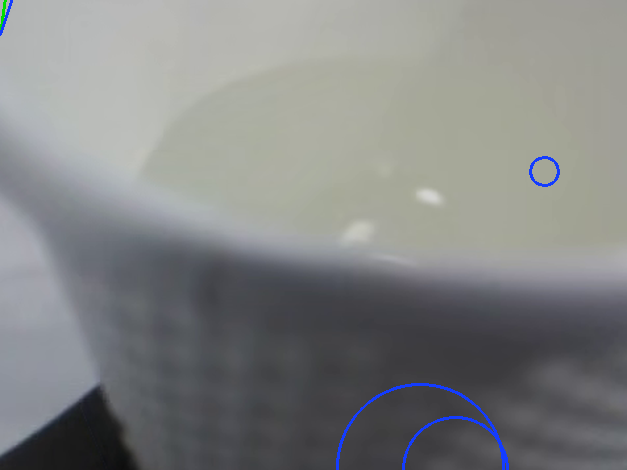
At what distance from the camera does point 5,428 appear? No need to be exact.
~14 inches.
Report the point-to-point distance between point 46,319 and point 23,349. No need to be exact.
~1 inch.
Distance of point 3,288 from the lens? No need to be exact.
~17 inches.
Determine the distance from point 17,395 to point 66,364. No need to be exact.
~1 inch.
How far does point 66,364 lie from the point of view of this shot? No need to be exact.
~15 inches.
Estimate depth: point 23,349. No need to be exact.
~15 inches.
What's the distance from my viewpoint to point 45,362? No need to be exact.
~15 inches.
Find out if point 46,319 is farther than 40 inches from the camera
No.
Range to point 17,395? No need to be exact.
~14 inches.
